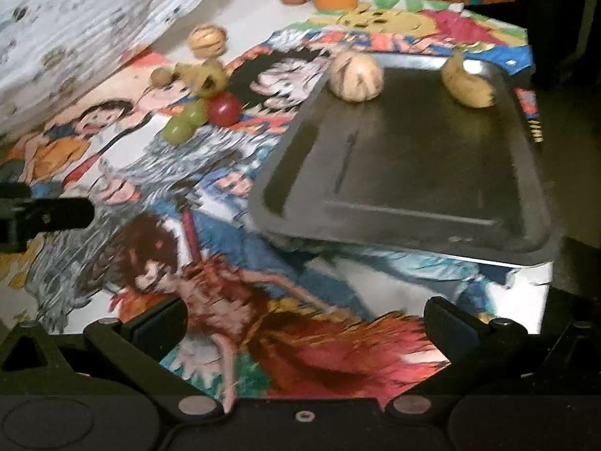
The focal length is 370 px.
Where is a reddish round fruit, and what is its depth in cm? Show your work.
Location: (226, 107)
Edges: (207, 109), (241, 109)
Span in pixels = 241 - 207 = 34 px
Real span ~ 3.2 cm
Distance = focal length * real span / span in pixels = 370 * 3.2 / 34 = 34.8 cm
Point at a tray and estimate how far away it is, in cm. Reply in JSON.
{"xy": [408, 168], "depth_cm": 27.4}
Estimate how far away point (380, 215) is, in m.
0.241
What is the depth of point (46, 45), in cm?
31.7
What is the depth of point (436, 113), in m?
0.327
